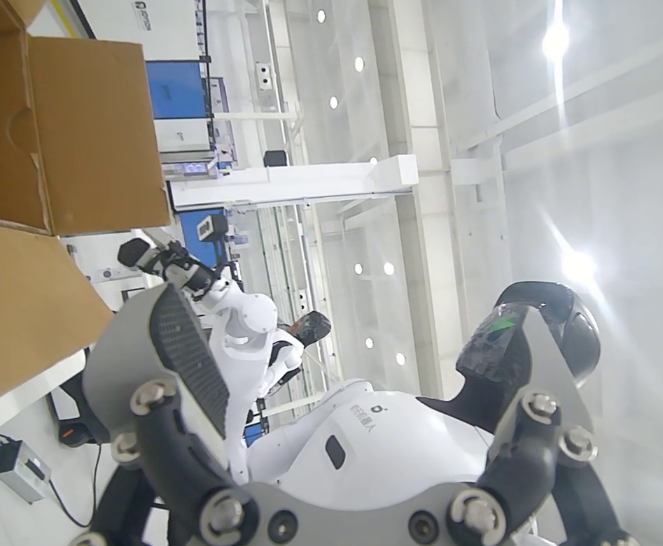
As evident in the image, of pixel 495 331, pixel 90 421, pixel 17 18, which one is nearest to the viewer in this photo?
pixel 17 18

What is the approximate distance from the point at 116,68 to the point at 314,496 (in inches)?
22.90

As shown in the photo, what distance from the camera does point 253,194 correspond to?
6142 millimetres

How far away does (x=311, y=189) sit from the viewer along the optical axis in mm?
6077

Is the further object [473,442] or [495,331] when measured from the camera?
[495,331]

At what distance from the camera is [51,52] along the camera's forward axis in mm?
389

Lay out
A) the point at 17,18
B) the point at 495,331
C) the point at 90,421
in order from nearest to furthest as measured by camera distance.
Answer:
the point at 17,18 < the point at 495,331 < the point at 90,421

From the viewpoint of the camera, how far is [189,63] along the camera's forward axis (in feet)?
11.963

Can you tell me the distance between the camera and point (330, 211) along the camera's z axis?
23.436 ft

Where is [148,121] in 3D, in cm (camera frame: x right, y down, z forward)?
(-22.9, -18.9, 43.4)

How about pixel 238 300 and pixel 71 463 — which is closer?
pixel 238 300

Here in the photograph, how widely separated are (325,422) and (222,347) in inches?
9.30

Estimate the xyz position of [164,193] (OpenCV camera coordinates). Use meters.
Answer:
(-0.212, -0.101, 0.440)

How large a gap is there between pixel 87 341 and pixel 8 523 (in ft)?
5.024

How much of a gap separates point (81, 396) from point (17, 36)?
1718 millimetres

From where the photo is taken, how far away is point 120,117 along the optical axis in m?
0.421

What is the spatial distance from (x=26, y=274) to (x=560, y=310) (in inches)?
24.69

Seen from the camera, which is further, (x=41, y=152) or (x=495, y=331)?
(x=495, y=331)

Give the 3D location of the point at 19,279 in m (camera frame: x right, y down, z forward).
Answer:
(-0.238, 0.005, 0.259)

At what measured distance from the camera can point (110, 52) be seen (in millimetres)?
417

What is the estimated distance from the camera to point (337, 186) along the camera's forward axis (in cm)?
606.3

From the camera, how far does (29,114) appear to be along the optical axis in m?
0.376

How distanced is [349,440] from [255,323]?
0.284 meters
